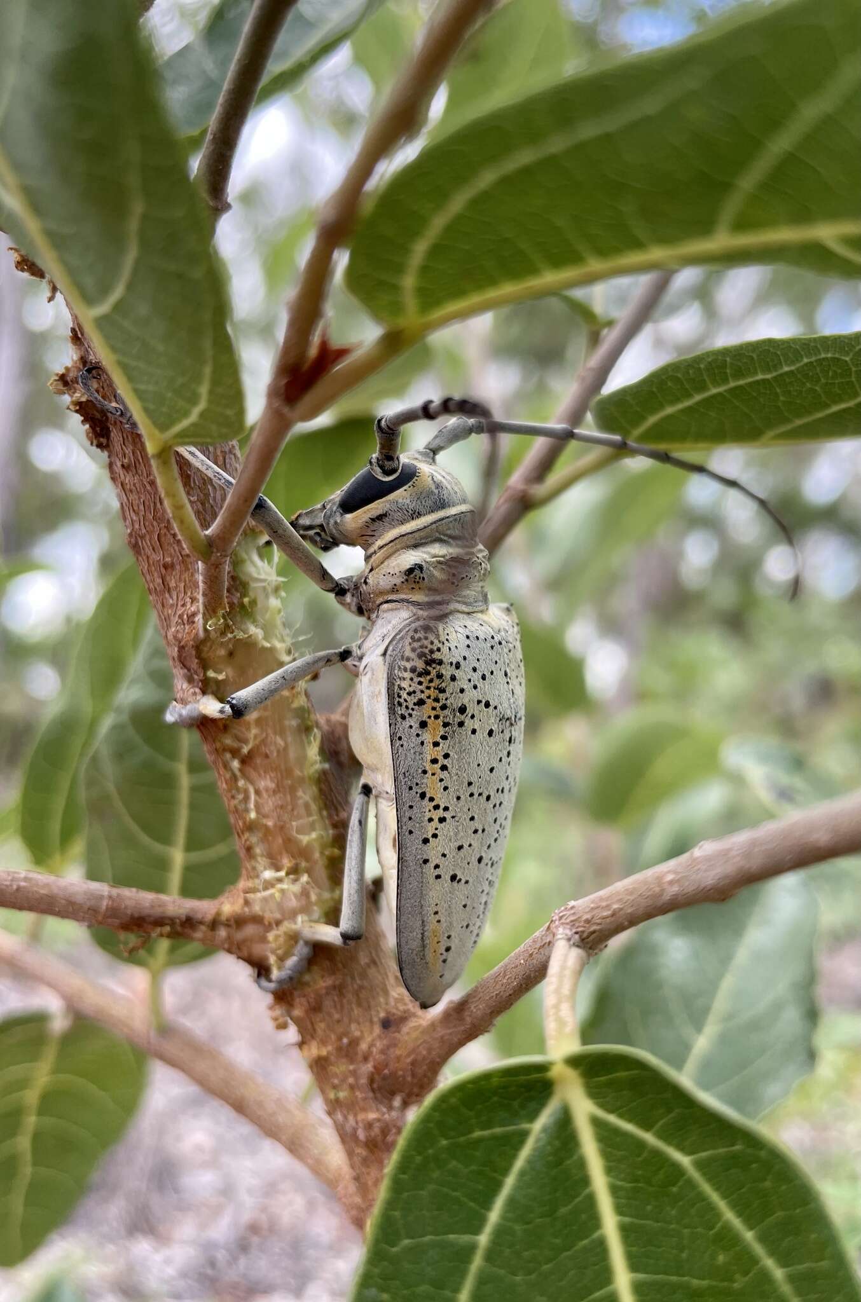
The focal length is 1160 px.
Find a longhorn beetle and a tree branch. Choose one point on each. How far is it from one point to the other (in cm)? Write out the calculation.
Longhorn beetle: at (418, 686), depth: about 10.5 cm
Tree branch: at (572, 412), depth: about 10.3 cm
Difference in the image plane: about 2.8 cm
Depth difference = 10.5 - 10.3 = 0.2 cm
Total distance = sqrt(difference in the image plane^2 + depth difference^2) = sqrt(2.8^2 + 0.2^2) = 2.8 cm
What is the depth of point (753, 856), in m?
0.06
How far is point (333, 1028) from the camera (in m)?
0.08
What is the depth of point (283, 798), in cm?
8.3
